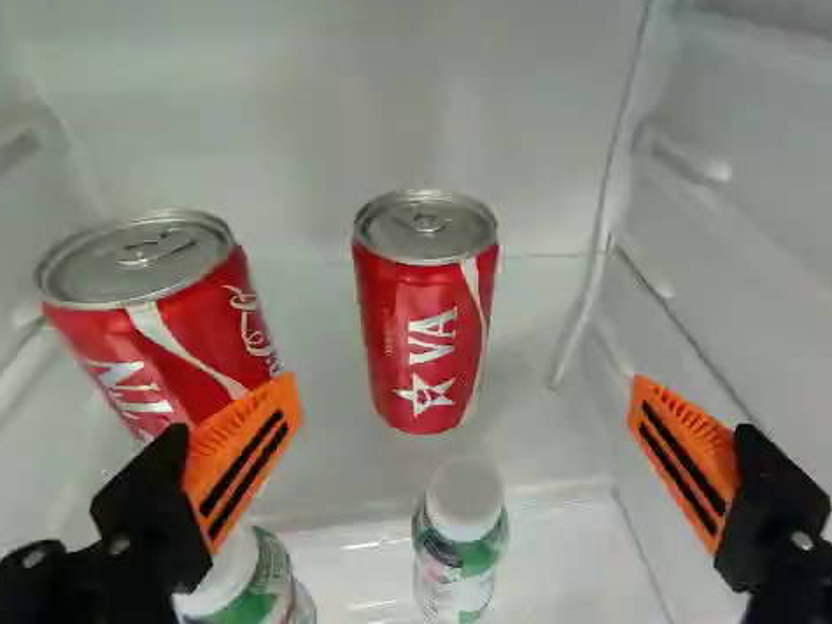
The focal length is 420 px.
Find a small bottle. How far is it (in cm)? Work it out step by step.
Pixel: (461, 531)
Edge pixels: (414, 541), (505, 541)
Apparent size = 505 - 414 = 91 px
Physical size ≈ 4.8 cm
Depth = focal length * physical size / apparent size = 420 * 4.8 / 91 = 22.2 cm
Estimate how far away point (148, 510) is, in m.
0.10
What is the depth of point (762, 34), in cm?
20.3
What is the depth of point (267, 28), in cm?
24.3
